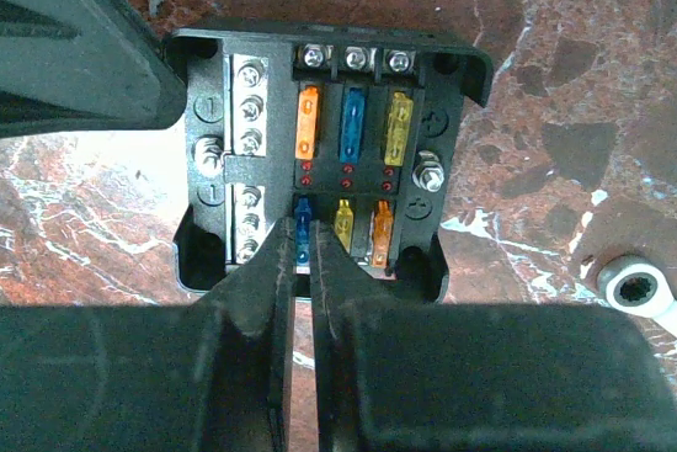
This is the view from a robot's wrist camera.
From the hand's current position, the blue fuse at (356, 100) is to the right.
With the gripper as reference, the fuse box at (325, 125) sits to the right.
